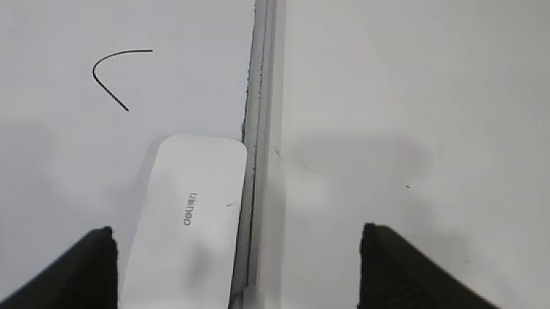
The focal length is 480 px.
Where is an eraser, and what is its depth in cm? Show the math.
Position in the image: (186, 230)
Endpoints: (137, 225), (236, 238)
Size in the image = sqrt((236 - 137)^2 + (238 - 225)^2) = 100 px
Real size ≈ 6.0 cm
Distance = focal length * real size / size in the image = 480 * 6.0 / 100 = 28.8 cm
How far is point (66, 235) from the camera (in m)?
0.33
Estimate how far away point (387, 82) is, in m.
0.42
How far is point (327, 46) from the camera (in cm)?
44.6
